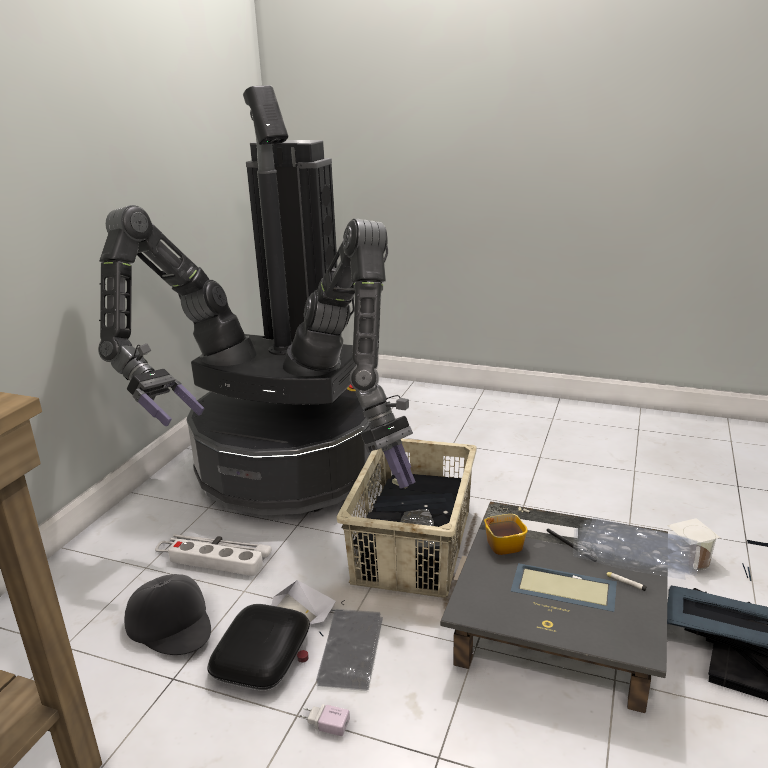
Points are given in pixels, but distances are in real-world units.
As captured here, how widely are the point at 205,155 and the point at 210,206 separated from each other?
0.17 meters

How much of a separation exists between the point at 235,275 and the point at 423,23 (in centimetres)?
111.3

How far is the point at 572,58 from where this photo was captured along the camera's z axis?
2.33m

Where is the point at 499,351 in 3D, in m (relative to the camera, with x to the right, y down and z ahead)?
(0.457, -0.128, 2.822)

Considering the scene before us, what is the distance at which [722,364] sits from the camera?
8.346 feet

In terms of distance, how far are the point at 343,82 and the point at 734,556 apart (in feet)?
6.68

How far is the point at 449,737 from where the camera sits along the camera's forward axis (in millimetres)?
1395

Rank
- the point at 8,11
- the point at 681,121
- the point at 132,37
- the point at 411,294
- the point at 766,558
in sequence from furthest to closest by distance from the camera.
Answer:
the point at 411,294
the point at 681,121
the point at 132,37
the point at 766,558
the point at 8,11

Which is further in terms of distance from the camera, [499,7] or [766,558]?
[499,7]

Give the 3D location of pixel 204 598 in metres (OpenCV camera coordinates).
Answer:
(-0.450, 0.538, 1.789)

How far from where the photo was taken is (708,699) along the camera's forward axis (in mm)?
1459

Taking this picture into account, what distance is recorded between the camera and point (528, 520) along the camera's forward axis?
1.81m

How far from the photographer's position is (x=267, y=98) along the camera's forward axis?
186.9 centimetres

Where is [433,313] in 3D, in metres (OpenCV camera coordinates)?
(0.198, -0.282, 2.857)

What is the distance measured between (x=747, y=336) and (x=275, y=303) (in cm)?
162.8

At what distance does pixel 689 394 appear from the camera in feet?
8.57

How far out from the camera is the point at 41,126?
1791 mm

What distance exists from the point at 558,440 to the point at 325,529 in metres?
0.92

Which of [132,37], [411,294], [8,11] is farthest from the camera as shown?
[411,294]

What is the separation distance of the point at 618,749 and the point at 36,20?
2.08m

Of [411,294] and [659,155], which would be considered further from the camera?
[411,294]

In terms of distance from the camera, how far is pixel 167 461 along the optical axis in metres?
2.42

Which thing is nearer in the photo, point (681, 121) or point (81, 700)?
point (81, 700)
